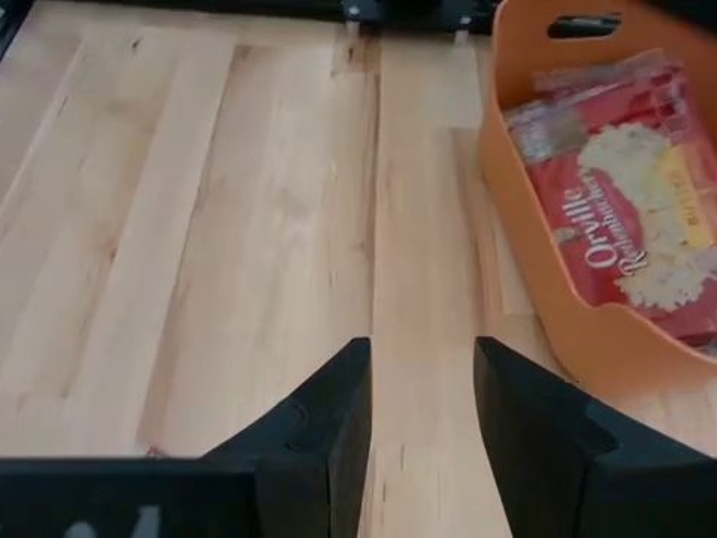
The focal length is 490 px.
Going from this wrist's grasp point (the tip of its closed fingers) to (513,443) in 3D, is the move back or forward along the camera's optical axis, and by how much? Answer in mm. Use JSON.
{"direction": "back", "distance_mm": 29}

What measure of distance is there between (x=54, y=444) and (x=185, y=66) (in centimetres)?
32.6

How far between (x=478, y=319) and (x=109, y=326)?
0.818ft

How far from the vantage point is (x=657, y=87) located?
297 mm

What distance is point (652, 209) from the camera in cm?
28.0

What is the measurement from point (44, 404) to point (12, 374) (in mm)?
30

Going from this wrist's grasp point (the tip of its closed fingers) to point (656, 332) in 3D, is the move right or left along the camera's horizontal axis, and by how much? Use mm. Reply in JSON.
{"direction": "right", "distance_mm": 117}

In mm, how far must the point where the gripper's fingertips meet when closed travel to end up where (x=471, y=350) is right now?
229

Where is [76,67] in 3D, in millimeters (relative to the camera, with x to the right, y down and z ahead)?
(-249, -178, 438)

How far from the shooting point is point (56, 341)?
0.320 m

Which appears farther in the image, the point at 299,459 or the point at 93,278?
the point at 93,278

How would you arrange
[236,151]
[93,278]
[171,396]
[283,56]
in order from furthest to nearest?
[283,56], [236,151], [93,278], [171,396]

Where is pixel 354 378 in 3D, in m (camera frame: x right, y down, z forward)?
(0.000, 0.019, 0.082)

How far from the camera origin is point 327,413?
0.228ft

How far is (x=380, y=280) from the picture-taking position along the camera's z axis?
34.9cm

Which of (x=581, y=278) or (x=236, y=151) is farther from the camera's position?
(x=236, y=151)

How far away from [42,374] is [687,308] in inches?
15.51

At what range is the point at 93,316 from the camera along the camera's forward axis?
1.079ft

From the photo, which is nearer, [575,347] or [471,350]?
[575,347]

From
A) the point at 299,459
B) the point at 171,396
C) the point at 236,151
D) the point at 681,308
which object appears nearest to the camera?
the point at 299,459

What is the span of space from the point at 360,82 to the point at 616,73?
0.706 ft

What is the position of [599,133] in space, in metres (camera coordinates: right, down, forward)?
(0.154, -0.086, 0.298)

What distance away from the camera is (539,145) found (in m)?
0.307

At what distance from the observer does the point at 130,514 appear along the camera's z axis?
0.034 m

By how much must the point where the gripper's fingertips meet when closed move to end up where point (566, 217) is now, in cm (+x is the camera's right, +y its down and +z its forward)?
(11.2, -5.1, 18.0)

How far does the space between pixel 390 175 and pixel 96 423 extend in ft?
0.882

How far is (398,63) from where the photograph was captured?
0.456 metres
